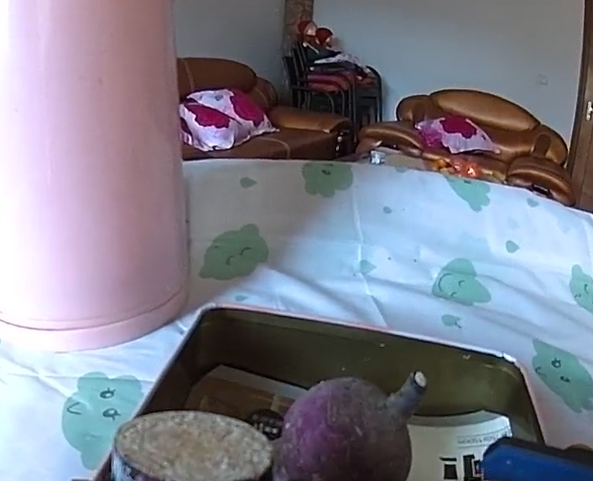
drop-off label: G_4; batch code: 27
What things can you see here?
Pink container, purple root vegetable, cut round piece, open tin, blue object, tablecloth, sofas, cushions, stacked chairs.
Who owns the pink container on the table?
The photo can't show who owns it.
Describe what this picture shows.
A round table with a patterned cloth holds a tall pink container and an open tin with a purple root vegetable in view, with brown sofas in the room behind.
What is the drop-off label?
It is G_4.
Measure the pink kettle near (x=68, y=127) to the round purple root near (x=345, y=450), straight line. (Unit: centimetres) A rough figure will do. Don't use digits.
nineteen centimetres
